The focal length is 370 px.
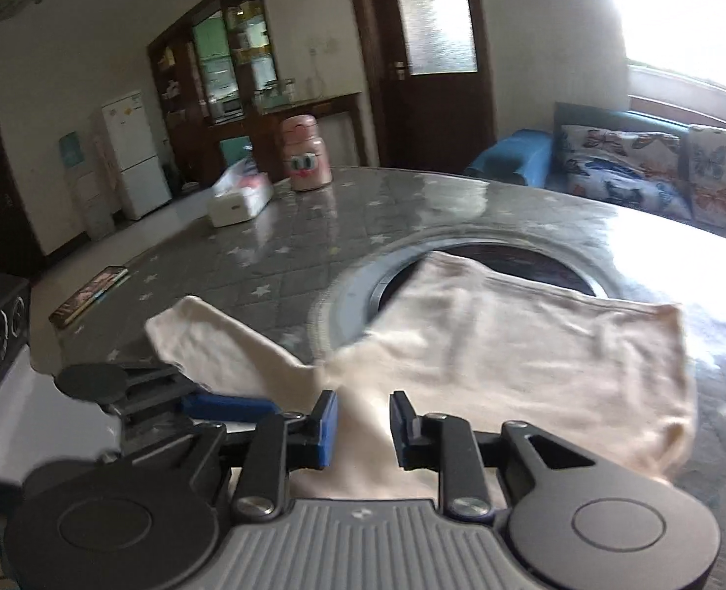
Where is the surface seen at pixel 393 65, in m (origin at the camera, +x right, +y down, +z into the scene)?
(0.213, -1.629, 2.233)

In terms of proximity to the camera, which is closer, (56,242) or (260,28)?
(260,28)

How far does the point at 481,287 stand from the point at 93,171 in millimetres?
4467

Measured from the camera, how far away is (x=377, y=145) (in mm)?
2442

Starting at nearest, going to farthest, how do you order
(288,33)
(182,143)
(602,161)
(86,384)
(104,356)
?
(86,384)
(104,356)
(602,161)
(288,33)
(182,143)

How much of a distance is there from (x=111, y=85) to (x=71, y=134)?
79.3cm

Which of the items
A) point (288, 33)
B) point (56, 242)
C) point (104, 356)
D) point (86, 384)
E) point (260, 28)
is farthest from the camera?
point (56, 242)

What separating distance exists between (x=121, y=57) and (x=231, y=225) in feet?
15.073

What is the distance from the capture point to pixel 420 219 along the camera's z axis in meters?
0.514

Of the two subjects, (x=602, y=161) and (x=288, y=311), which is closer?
(x=288, y=311)

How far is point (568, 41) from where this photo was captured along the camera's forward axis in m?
1.340

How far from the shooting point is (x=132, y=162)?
3.238 meters

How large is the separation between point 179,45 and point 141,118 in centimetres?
98.4

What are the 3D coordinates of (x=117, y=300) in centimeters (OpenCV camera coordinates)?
(-37.7, 0.5, 47.3)

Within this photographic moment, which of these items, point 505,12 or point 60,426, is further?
point 505,12

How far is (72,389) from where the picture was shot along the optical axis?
5.54 inches

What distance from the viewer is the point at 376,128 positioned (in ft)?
7.773

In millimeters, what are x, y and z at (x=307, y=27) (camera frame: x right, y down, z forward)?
(-403, -1966, 2146)

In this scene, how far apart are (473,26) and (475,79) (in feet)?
1.192

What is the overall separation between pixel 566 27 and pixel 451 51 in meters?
0.887

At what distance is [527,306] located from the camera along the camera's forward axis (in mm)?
319

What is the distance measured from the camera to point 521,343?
281 millimetres

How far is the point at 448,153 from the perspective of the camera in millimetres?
2277
